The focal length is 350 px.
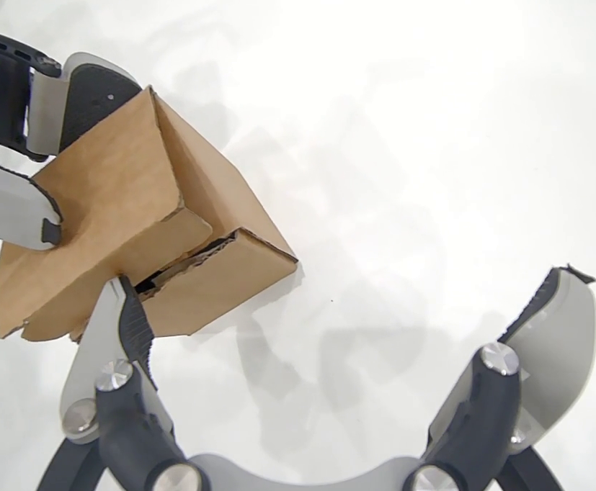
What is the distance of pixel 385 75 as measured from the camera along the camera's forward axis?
20.9cm

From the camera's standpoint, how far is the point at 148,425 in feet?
0.221

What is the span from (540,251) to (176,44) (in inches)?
11.00

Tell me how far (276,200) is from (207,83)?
10.4cm

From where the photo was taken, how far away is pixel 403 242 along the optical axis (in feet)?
0.614

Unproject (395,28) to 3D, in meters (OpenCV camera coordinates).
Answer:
(0.060, -0.138, 0.214)

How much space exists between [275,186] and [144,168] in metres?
0.106

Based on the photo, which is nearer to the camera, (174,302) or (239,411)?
(174,302)

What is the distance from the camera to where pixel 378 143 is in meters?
0.202

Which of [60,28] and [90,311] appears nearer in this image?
[90,311]

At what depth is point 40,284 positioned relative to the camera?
114 mm

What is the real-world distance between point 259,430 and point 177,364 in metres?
0.063

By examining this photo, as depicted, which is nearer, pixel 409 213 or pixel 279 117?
pixel 409 213

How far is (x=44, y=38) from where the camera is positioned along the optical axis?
0.993ft

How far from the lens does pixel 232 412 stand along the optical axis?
7.66 inches

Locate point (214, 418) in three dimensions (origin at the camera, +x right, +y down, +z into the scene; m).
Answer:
(-0.050, 0.100, 0.197)

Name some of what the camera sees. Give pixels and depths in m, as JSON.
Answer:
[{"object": "carton", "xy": [117, 199], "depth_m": 0.115}]

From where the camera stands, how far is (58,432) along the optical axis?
224 millimetres
